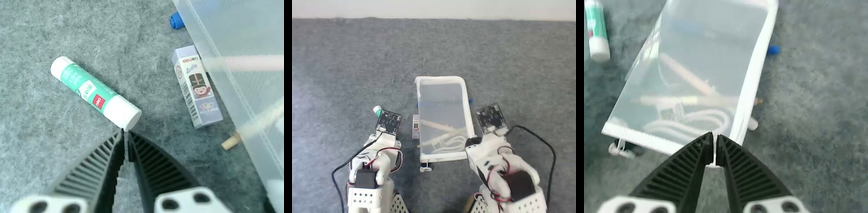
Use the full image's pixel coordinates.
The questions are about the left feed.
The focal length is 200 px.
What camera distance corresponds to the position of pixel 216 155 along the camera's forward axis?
0.16 m

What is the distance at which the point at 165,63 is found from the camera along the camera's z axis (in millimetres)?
181

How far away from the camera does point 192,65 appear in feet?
0.52

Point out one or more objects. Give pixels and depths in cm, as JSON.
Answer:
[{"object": "small eraser box", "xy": [197, 86], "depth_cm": 15.4}]

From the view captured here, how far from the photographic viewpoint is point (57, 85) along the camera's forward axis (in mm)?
179

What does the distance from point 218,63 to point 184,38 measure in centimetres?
5.5

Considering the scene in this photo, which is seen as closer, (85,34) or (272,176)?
(272,176)

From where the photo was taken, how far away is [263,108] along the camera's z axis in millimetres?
136

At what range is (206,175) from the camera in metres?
0.16

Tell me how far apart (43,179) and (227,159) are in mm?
148

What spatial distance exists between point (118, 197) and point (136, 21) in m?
0.16

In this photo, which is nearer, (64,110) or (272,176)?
(272,176)

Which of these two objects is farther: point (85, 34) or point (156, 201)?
point (85, 34)

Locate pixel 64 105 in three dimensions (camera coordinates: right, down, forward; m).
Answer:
(-0.068, -0.002, 0.174)

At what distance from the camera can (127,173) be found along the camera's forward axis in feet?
0.52

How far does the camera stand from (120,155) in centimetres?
12.0

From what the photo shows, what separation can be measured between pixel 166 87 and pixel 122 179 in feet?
0.28

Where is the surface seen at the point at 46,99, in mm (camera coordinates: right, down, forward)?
(-84, -7, 177)
